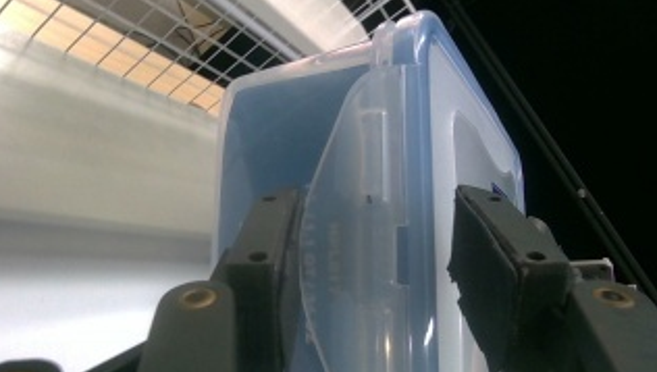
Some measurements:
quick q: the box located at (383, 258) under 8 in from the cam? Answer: yes
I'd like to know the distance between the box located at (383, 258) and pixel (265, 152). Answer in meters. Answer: 0.065 m
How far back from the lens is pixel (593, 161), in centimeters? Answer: 114.0 cm.
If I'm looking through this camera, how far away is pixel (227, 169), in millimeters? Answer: 157 mm, roughly.
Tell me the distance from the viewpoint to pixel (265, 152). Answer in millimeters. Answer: About 146 mm from the camera.
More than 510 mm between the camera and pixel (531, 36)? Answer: yes
